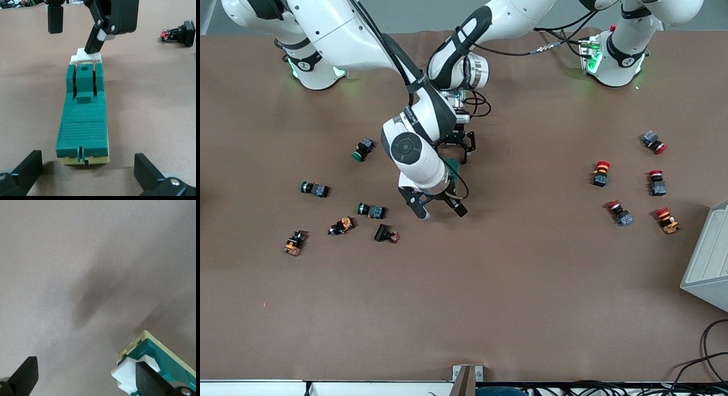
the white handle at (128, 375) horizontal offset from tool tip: 36mm right
